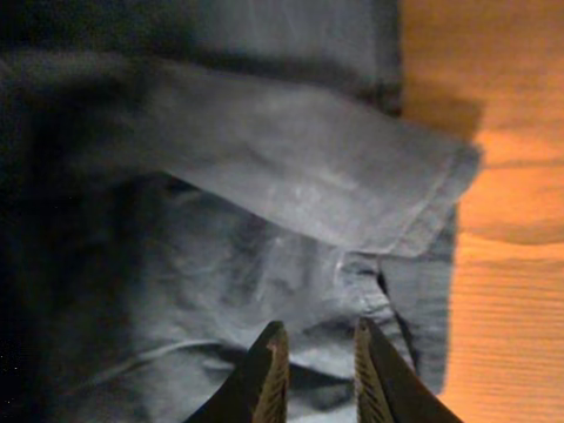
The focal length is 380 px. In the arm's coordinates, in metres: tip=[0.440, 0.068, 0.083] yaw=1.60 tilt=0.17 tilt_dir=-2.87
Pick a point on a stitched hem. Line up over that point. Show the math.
Stitched hem: pixel (422, 223)
Going straight down, the gripper lands at: (327, 232)
Error right in the image ~ 0.044 m
Error up in the image ~ 0.006 m
Image right, in the arm's axes = (cos(yaw), sin(yaw)) = (cos(1.60), sin(1.60)) = (-0.029, 1.000)
Image up, in the arm's axes = (-sin(yaw), cos(yaw)) = (-1.000, -0.029)
Move = error right * image right + error up * image up = 0.044 * (-0.029, 1.000) + 0.006 * (-1.000, -0.029) = (-0.007, 0.044) m
Target = tip + move = (0.440, 0.068) + (-0.007, 0.044) = (0.433, 0.112) m
Distance to move = sqrt((-0.007)**2 + 0.044**2) = 0.045 m
Lined up to begin with (within 0.02 m)? 0.045 >= 0.02, so no
